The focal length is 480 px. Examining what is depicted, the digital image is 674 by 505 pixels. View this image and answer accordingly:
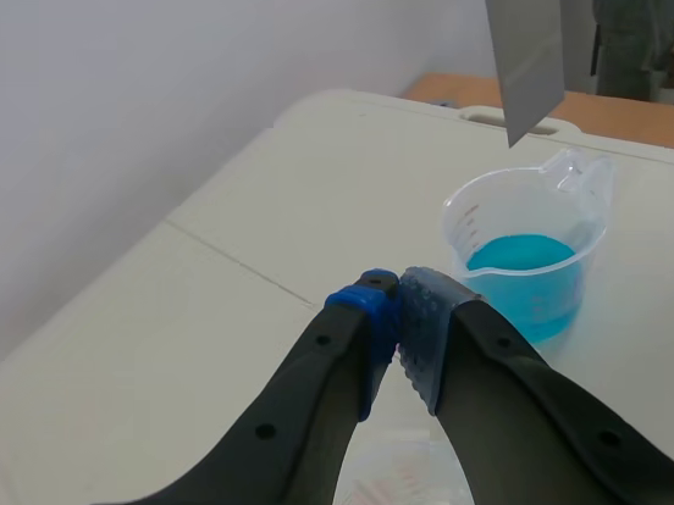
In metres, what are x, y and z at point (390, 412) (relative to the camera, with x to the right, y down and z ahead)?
(0.035, 0.107, 0.313)

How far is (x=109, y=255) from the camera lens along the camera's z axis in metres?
0.66

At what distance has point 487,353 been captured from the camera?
6.9 centimetres

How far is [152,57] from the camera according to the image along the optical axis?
2.039 feet

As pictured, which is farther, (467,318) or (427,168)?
(427,168)

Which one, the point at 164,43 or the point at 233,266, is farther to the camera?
the point at 164,43

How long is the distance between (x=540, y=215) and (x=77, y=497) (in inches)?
15.08

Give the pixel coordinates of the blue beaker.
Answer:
(525, 266)

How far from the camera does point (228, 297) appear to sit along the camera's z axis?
43.1cm

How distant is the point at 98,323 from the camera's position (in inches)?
18.22

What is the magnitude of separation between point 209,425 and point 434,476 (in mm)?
168

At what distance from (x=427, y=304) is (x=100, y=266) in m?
0.66

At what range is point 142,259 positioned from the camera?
1.668 ft

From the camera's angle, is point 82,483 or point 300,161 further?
point 300,161

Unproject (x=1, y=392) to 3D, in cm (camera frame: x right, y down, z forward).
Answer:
(-30.5, 12.8, 44.0)

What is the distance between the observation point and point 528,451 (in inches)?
2.35

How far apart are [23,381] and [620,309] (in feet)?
1.63

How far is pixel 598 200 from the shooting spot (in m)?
0.28
